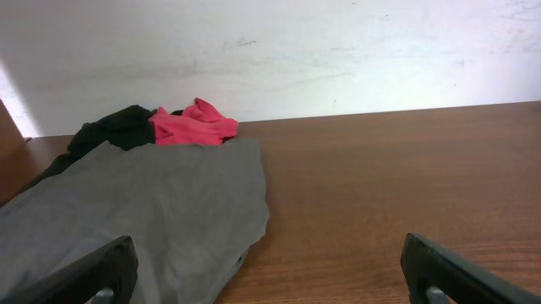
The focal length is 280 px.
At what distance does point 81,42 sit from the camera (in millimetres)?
542

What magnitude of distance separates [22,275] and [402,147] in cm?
52.2

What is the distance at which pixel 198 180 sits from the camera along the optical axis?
1.225 ft

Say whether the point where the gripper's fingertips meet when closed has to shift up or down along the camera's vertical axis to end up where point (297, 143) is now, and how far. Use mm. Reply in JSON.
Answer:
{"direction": "up", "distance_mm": 51}

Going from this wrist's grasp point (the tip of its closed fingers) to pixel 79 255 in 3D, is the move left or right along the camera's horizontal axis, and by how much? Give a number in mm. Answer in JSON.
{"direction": "left", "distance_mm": 167}

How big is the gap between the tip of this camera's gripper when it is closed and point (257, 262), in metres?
0.220

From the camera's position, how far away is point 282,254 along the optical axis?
0.995 ft

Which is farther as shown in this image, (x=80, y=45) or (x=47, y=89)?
(x=47, y=89)

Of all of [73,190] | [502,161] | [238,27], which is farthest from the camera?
[238,27]

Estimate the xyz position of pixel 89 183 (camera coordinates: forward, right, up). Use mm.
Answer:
(352, -235, -40)

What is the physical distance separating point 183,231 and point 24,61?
55.7cm

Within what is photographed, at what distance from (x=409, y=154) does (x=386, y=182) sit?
0.325ft

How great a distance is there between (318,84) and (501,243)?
1.358 ft

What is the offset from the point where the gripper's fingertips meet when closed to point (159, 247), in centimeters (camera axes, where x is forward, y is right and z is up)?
(17.7, -11.0, -6.1)

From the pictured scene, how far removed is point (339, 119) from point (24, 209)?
54.0cm

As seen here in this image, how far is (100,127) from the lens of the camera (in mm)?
536

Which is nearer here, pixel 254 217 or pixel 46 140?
pixel 254 217

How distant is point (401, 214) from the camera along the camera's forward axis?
344mm

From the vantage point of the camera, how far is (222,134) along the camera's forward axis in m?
0.535

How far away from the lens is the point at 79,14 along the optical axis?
1.698ft

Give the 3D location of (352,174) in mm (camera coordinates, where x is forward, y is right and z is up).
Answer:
(427, 127, -33)

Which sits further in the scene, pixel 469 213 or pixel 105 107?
pixel 105 107

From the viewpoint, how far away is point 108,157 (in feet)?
1.373

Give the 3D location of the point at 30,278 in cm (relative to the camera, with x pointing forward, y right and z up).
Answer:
(22.3, -19.7, -10.3)

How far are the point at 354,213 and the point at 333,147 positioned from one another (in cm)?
17.3

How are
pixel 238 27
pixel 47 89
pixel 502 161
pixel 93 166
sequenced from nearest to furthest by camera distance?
pixel 93 166
pixel 502 161
pixel 238 27
pixel 47 89

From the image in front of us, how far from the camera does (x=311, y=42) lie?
551 millimetres
